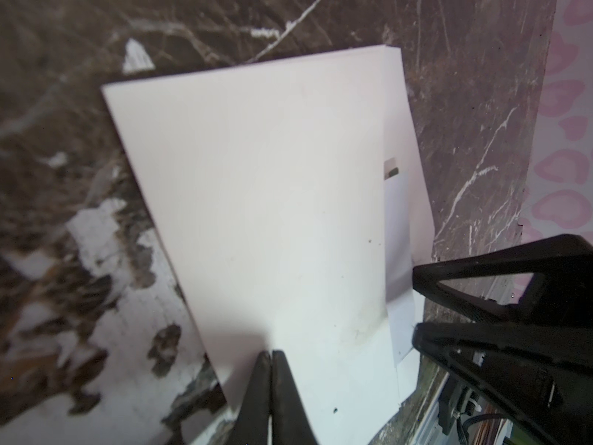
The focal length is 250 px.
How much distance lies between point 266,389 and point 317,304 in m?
0.04

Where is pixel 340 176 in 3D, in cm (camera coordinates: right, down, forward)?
(1.8, -1.8, 10.7)

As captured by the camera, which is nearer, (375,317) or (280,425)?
(280,425)

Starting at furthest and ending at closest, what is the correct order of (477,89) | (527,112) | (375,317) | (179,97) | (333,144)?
1. (527,112)
2. (477,89)
3. (375,317)
4. (333,144)
5. (179,97)

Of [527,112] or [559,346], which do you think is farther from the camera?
[527,112]

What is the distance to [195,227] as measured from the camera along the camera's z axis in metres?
0.07

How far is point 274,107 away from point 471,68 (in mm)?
189

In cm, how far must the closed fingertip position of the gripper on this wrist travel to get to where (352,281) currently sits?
5.6

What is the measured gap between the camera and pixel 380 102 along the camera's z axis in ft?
0.39

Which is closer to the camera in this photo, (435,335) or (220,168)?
(220,168)

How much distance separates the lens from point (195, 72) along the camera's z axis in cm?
6.2

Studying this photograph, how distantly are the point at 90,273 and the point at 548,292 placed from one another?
204mm

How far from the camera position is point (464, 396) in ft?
1.16

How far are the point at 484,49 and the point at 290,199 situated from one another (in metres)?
0.22

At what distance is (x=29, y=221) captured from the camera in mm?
44

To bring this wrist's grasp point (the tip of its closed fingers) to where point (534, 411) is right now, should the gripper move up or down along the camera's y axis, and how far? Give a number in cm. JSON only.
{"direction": "down", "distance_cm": 2.6}

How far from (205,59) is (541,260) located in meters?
0.18

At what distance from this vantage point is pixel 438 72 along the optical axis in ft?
0.52

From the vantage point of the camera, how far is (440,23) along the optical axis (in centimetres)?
15.0

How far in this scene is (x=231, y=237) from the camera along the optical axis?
0.250 feet

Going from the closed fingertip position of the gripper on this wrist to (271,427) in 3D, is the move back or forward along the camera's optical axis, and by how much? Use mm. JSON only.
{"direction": "back", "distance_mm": 28}

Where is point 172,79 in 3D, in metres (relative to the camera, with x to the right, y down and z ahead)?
(-0.031, -0.033, 0.058)

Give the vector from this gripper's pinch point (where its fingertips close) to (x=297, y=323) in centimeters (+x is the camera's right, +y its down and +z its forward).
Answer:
(1.1, -1.1, 1.1)

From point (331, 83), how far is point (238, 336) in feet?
0.30

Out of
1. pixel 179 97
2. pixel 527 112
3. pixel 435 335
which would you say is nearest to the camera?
pixel 179 97

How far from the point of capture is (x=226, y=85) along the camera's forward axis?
6.8 cm

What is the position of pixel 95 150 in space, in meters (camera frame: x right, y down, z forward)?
(-0.044, -0.015, 0.049)
